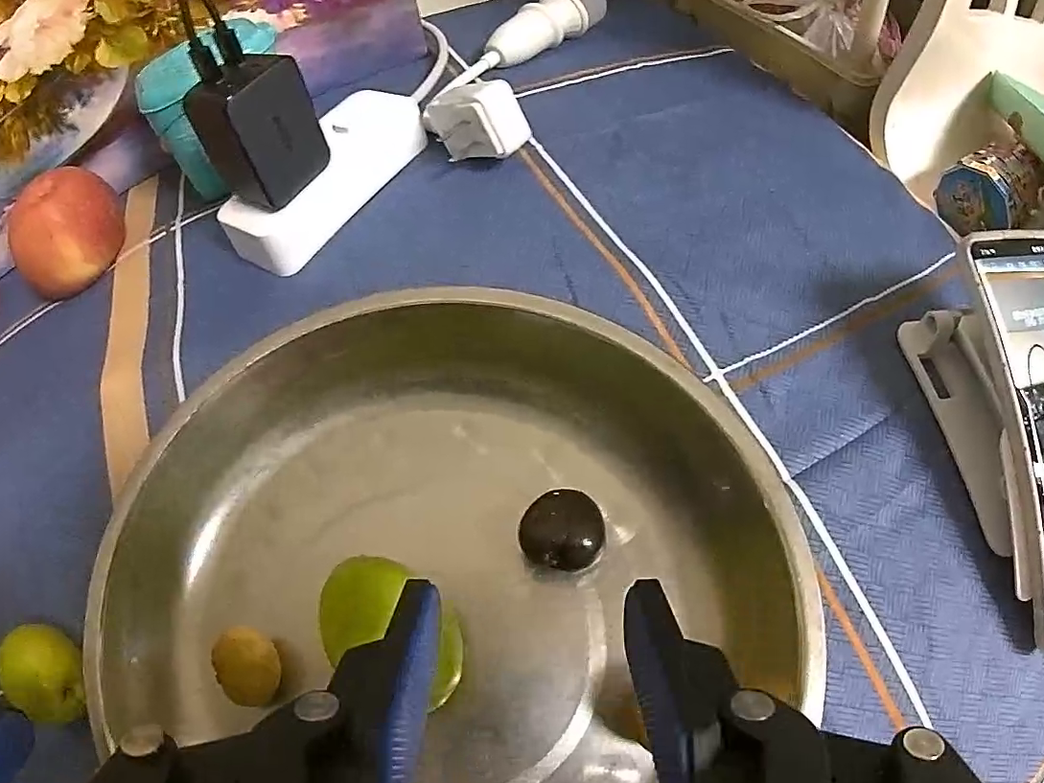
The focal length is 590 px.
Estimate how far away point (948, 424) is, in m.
0.20
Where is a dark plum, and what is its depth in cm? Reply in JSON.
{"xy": [562, 531], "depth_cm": 17.3}
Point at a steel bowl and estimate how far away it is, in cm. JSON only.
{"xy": [435, 301], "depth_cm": 19.9}
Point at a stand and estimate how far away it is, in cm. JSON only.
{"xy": [954, 426], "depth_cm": 19.6}
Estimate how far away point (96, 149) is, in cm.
28.0
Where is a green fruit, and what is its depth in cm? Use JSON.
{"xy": [368, 603], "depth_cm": 15.6}
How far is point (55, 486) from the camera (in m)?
0.21
